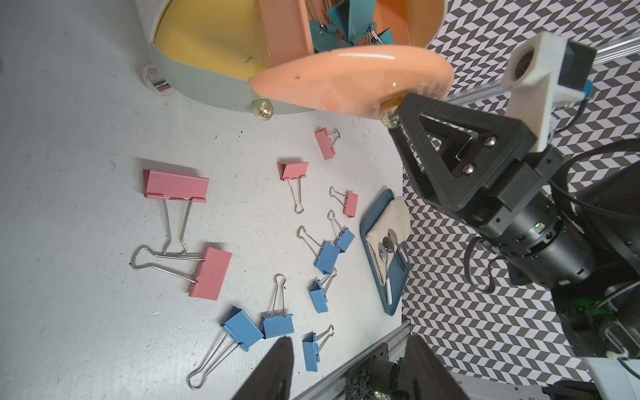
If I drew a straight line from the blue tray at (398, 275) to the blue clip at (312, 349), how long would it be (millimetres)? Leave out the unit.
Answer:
431
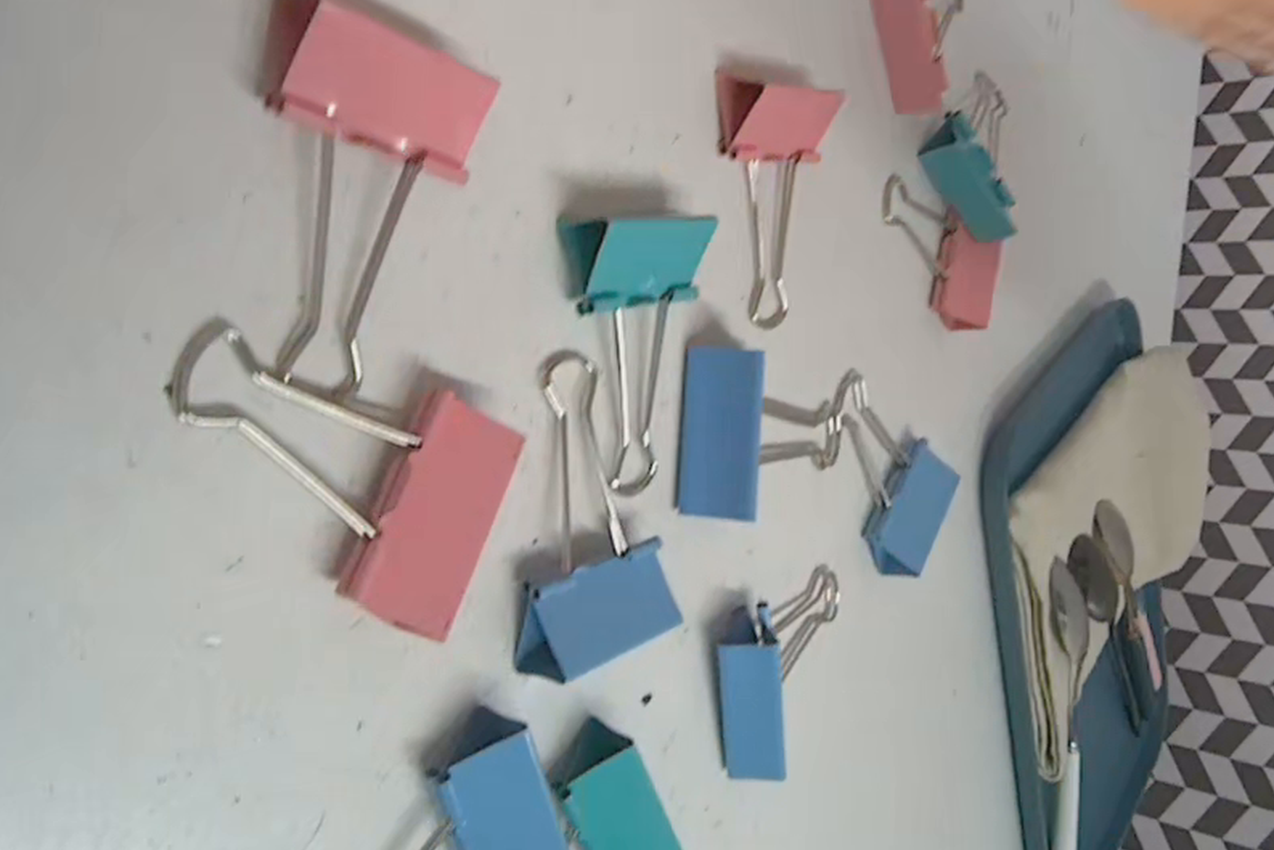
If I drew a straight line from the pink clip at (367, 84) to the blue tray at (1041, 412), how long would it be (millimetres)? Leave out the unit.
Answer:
467
